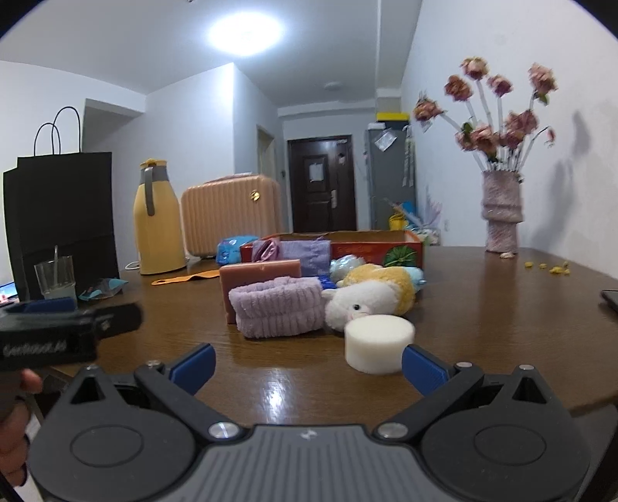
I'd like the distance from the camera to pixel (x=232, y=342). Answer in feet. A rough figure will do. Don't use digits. One foot
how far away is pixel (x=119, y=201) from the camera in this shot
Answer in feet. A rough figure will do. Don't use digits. Ten feet
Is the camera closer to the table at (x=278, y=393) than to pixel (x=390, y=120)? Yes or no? Yes
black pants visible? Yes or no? No
